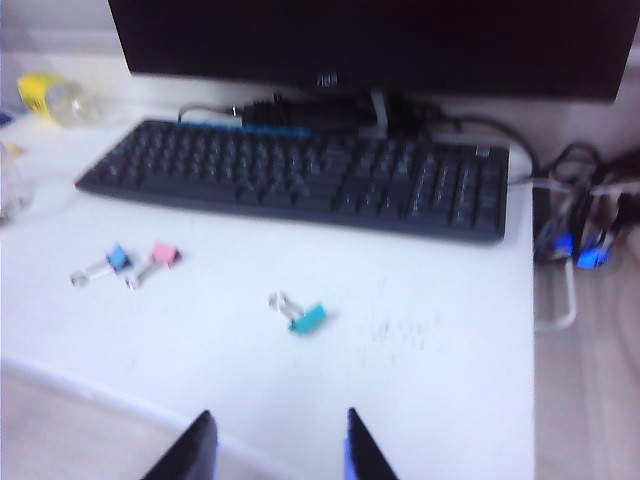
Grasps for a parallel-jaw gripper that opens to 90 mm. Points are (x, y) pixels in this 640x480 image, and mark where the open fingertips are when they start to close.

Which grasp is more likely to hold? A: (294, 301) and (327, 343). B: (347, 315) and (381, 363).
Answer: A

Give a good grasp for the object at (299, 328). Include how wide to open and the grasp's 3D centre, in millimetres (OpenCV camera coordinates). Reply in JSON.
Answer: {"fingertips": [[271, 340], [346, 311]], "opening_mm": 58, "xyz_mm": [-11, 63, 324]}

